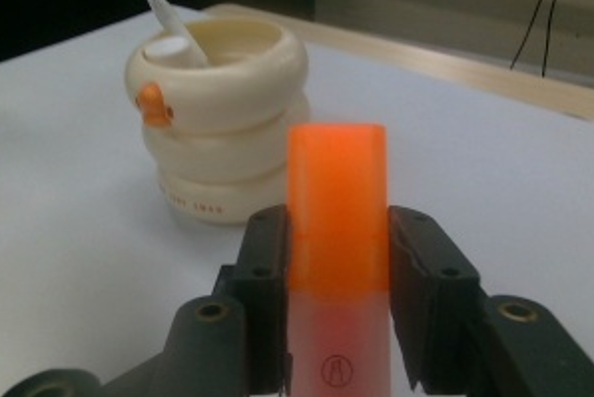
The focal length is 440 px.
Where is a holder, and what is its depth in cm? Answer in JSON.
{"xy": [216, 116], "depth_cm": 21.4}
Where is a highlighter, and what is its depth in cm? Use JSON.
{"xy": [335, 276], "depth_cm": 8.5}
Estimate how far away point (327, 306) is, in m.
0.084
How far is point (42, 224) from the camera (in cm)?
28.5
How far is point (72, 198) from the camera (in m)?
0.303
